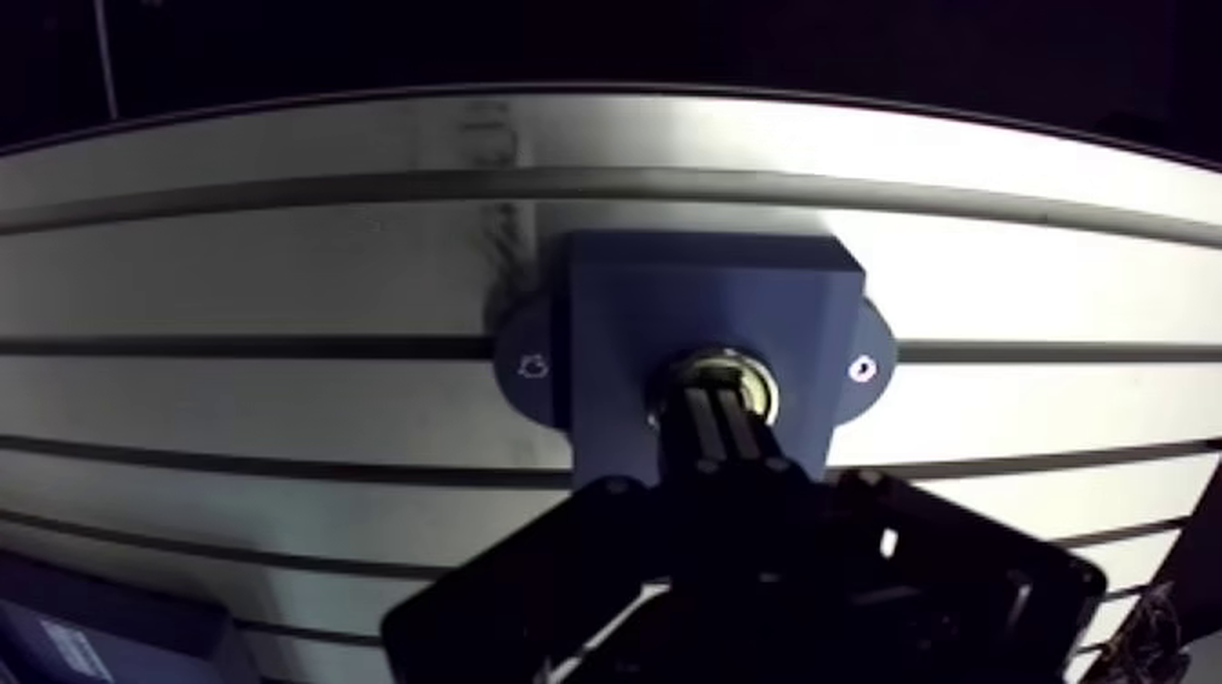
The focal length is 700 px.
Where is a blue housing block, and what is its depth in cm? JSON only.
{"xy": [710, 301], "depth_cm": 17.1}
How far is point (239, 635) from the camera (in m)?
0.281
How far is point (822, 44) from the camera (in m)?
0.162
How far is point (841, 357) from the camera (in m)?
0.176
